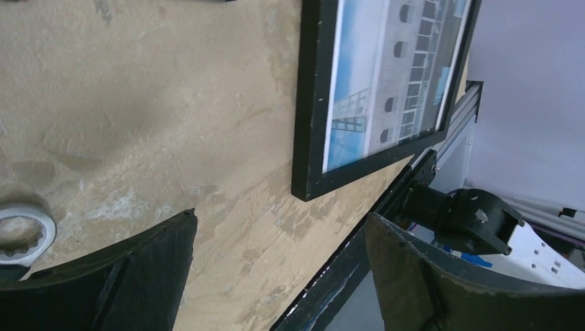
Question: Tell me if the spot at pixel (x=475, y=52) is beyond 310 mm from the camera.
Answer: yep

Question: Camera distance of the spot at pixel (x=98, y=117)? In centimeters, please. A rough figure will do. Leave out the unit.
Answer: 15

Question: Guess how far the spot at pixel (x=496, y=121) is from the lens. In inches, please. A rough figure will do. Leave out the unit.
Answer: 24

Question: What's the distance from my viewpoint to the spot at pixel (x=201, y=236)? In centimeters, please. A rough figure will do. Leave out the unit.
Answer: 23

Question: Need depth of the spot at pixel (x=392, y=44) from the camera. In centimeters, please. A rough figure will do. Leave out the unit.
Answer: 31

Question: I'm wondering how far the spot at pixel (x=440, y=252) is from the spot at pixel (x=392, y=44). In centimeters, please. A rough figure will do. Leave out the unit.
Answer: 27

